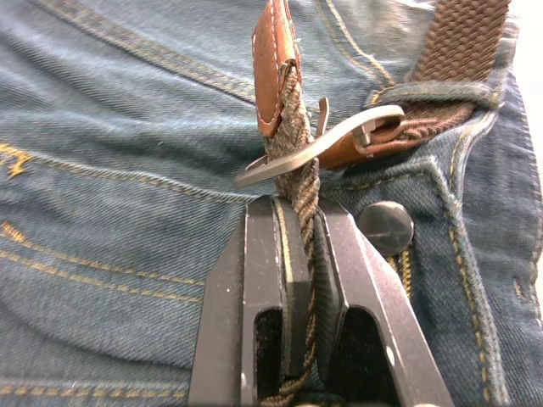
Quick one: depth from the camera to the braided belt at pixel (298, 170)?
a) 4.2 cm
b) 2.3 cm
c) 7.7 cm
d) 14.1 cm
c
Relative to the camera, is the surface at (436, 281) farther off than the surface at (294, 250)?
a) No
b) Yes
b
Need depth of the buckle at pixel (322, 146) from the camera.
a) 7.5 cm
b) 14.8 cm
a
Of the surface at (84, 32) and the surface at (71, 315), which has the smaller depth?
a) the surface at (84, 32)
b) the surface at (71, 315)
b
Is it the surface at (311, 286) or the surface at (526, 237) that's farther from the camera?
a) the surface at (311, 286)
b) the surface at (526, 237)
b
